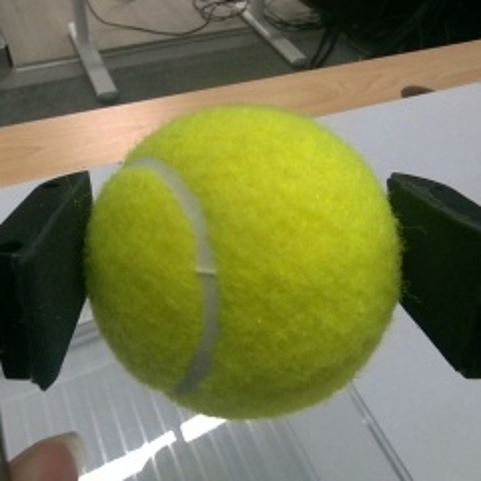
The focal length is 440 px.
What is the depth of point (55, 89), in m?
1.532
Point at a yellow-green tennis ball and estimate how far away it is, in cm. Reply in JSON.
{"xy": [243, 241], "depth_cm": 7.9}
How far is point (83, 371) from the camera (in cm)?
23.4
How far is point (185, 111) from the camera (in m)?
0.426
